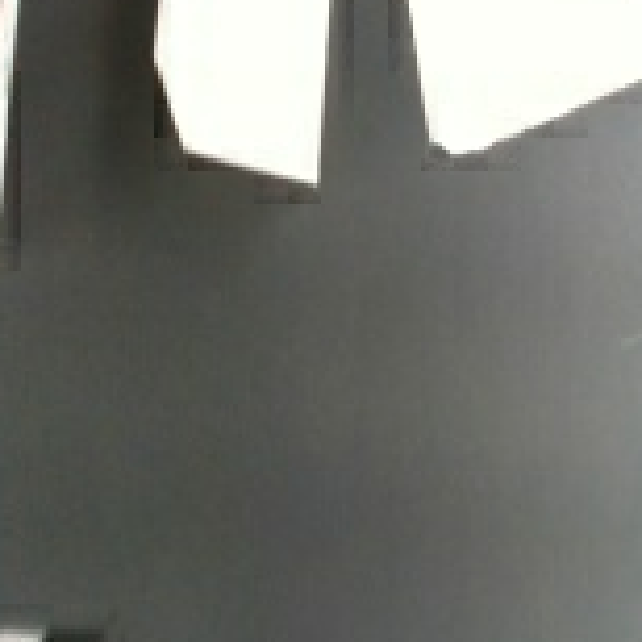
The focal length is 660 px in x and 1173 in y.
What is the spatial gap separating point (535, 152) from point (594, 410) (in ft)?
0.120

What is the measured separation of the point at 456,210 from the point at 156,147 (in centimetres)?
6.9

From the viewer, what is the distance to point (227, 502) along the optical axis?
0.474 feet

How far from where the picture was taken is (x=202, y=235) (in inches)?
5.90

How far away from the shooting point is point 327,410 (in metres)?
0.147

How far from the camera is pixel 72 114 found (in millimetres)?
152

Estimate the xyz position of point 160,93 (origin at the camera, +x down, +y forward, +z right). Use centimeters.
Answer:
(-2.9, 15.3, -3.6)

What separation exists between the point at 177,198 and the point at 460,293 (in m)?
0.066

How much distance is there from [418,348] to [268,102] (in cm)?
4.8

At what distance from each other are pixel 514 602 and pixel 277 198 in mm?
74

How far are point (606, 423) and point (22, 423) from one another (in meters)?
0.129

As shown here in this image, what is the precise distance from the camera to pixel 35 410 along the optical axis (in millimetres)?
146

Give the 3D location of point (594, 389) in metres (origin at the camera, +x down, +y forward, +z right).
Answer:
(0.009, 0.149, 0.063)

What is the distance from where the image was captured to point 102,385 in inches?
5.76

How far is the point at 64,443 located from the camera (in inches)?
5.71

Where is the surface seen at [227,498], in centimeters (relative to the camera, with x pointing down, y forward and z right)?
(2.2, 14.5, -2.0)

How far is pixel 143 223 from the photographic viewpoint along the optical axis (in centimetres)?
15.0

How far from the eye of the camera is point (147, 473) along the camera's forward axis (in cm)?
14.5
